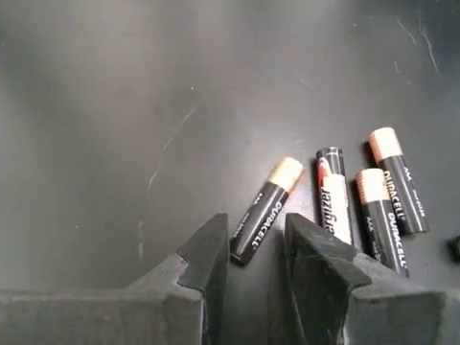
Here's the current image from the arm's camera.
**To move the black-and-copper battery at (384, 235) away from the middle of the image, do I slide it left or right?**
right

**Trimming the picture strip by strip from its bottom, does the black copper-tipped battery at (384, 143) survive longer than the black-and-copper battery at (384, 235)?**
yes

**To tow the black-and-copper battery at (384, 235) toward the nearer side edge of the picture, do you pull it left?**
no

